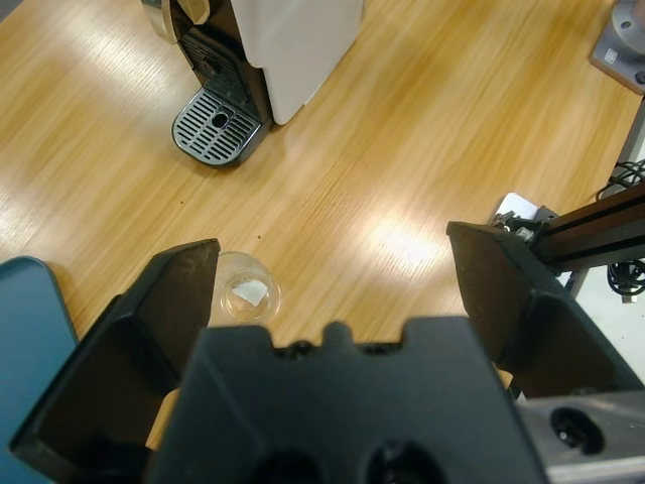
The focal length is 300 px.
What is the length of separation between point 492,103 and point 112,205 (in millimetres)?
490

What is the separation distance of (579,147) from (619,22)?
8.41 inches

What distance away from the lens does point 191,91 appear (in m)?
0.37

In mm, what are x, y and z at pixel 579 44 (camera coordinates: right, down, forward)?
(365, -315, 420)

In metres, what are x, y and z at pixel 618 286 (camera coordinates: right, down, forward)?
(0.256, 0.023, 0.260)

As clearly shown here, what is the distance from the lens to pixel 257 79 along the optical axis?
283 millimetres

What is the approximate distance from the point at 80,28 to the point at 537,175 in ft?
2.06

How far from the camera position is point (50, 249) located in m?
0.33

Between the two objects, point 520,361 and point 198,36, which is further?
point 198,36

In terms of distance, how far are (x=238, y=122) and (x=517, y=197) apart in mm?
342

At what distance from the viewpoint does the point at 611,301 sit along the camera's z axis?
356 mm

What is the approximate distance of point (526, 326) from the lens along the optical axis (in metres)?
0.08

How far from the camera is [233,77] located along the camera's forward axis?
11.10 inches

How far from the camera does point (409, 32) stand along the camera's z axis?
40.6cm

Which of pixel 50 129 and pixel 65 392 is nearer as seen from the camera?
pixel 65 392

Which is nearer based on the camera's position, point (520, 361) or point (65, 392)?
point (65, 392)

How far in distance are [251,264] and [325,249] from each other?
0.09 metres

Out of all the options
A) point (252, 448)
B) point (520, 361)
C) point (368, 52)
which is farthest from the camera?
point (368, 52)

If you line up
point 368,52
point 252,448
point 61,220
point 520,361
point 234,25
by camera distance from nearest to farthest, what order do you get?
point 252,448 → point 520,361 → point 234,25 → point 61,220 → point 368,52

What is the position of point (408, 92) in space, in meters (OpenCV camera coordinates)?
(0.103, -0.221, 0.390)

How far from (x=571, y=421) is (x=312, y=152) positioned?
363 millimetres

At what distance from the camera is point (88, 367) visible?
63mm

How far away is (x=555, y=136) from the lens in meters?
0.39
